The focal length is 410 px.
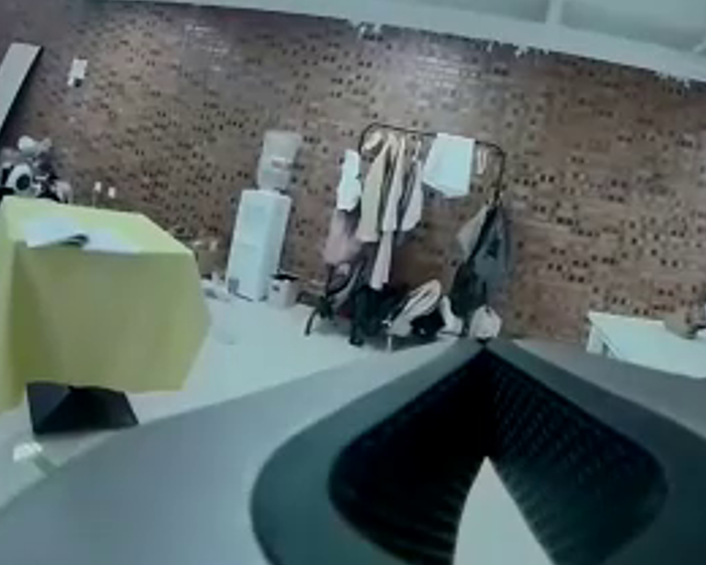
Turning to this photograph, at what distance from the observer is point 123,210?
4221 mm

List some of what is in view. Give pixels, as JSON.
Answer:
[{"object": "yellow table", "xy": [96, 305]}]

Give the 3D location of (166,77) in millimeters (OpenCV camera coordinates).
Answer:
(-2014, -1936, 3872)

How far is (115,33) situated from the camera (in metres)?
4.087

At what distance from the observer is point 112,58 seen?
4121mm

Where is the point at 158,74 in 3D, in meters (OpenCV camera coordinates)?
(-2.132, -1.981, 3.906)

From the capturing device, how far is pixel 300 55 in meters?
3.354

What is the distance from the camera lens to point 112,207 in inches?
168.29

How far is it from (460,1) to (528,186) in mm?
1703

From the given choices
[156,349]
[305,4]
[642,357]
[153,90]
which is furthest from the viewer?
[153,90]

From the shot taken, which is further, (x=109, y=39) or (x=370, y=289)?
(x=109, y=39)

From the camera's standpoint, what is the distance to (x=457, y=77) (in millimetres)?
2927

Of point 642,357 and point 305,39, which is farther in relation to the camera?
point 305,39

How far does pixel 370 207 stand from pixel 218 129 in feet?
6.479

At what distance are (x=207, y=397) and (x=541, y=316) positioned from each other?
7.720ft

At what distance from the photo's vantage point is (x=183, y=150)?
3.886 metres

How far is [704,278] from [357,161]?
2.920m

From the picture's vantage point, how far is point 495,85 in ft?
9.300
